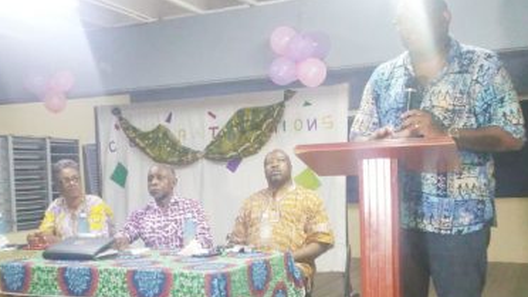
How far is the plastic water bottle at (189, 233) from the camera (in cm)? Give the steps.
Edge pixels: (188, 216), (187, 245)
Physical span ≈ 13.8 cm
Apparent span = √((188 - 187)² + (245 - 216)²) = 29 px
Focal length ≈ 640 px
Distance = focal length · physical span / apparent span = 640 · 13.8 / 29 = 304.6 cm
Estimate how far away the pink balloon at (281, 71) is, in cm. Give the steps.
Edge pixels: (283, 56), (283, 86)
Physical span ≈ 19.8 cm
Apparent span = 86 - 56 = 30 px
Distance = focal length · physical span / apparent span = 640 · 19.8 / 30 = 422.4 cm
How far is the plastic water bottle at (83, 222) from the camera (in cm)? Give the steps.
Edge pixels: (82, 211), (83, 236)
Physical span ≈ 13.3 cm
Apparent span = √((83 - 82)² + (236 - 211)²) = 25 px
Distance = focal length · physical span / apparent span = 640 · 13.3 / 25 = 340.5 cm
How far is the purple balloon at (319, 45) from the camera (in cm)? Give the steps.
Edge pixels: (317, 31), (317, 57)
Physical span ≈ 17.0 cm
Apparent span = 57 - 31 = 26 px
Distance = focal length · physical span / apparent span = 640 · 17.0 / 26 = 418.5 cm
